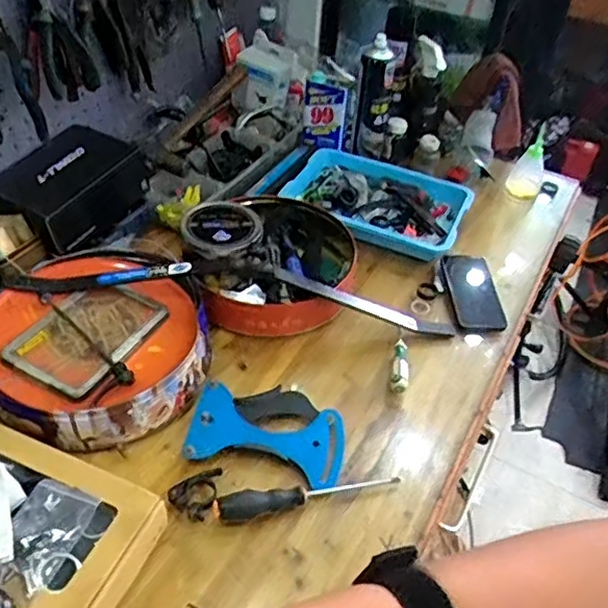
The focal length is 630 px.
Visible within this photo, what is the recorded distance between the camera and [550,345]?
2066 mm

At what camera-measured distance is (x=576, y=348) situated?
6.954 ft

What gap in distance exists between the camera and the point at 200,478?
0.747m

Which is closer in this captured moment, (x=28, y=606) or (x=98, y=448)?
(x=28, y=606)

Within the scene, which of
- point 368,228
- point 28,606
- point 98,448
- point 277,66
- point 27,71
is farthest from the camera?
point 277,66

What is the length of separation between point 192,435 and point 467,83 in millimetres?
821

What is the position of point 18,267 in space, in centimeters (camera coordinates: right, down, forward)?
(-40.1, -5.2, 88.0)

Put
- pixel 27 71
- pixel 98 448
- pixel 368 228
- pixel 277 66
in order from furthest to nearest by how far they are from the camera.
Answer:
pixel 277 66 > pixel 368 228 > pixel 27 71 > pixel 98 448

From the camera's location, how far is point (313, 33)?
1395 millimetres

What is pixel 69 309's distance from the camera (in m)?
0.836

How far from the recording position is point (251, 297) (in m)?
0.989

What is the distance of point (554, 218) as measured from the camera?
129.2 cm

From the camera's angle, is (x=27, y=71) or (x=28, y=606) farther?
(x=27, y=71)

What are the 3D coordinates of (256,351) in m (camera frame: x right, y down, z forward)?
(-0.070, 0.070, 0.925)

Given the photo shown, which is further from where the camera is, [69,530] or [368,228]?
[368,228]

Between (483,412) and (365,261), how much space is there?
0.323 meters

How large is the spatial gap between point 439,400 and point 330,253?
320 millimetres

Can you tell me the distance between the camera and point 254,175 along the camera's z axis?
1.163 metres

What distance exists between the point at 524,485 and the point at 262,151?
1189mm

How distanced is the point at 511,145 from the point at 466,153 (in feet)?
0.339

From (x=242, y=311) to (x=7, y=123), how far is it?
0.450m

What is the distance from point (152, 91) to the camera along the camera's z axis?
115.1 cm

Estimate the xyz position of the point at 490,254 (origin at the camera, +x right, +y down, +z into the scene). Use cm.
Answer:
(39.5, -10.4, 132.5)
